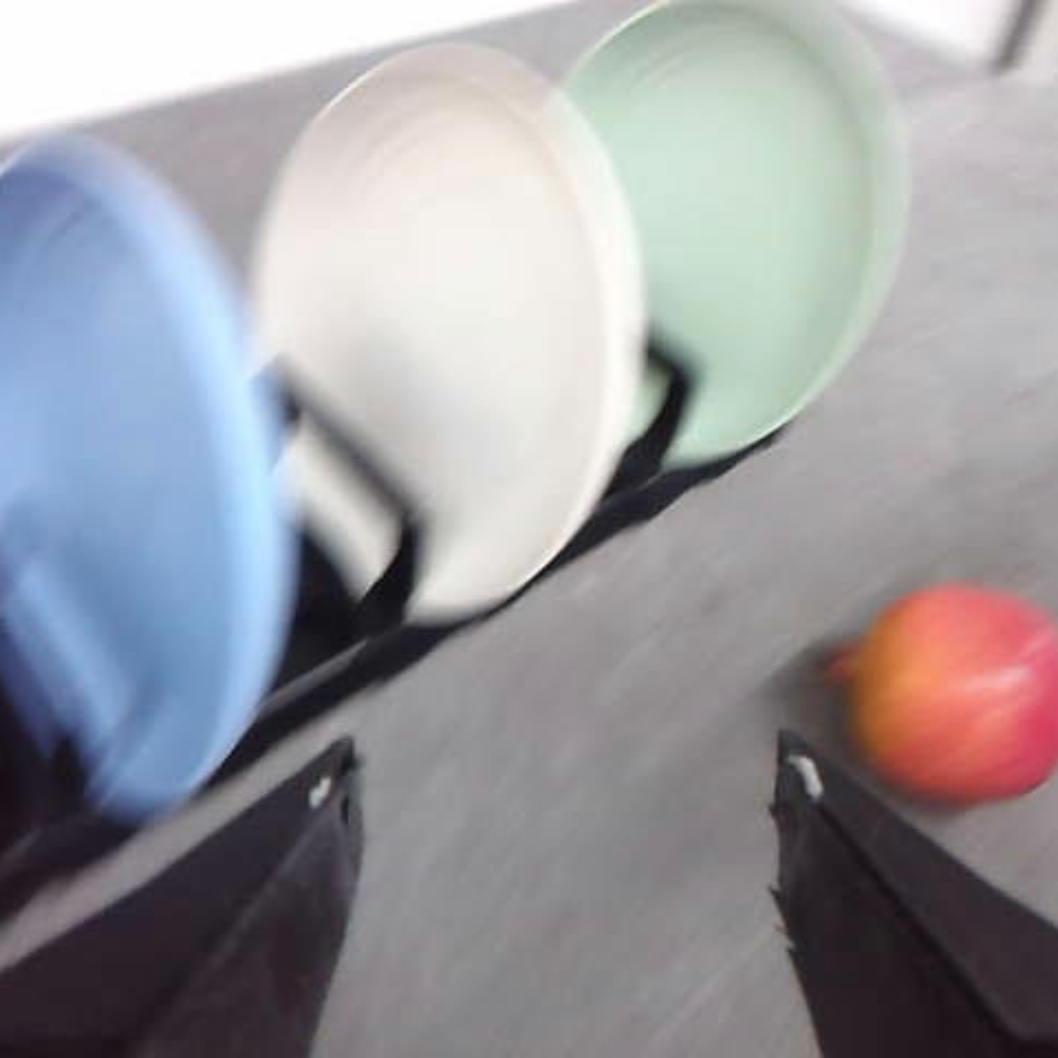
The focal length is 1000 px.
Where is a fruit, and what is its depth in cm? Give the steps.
Position in the image: (962, 691)
Edge pixels: (934, 584), (990, 800)
Apparent size = √((990 − 934)² + (800 − 584)²) = 223 px
Real size ≈ 8.0 cm
Depth = focal length × real size / apparent size = 1000 × 8.0 / 223 = 35.9 cm
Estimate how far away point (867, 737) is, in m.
0.381
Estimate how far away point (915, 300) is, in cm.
63.5
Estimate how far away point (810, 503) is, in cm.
50.3
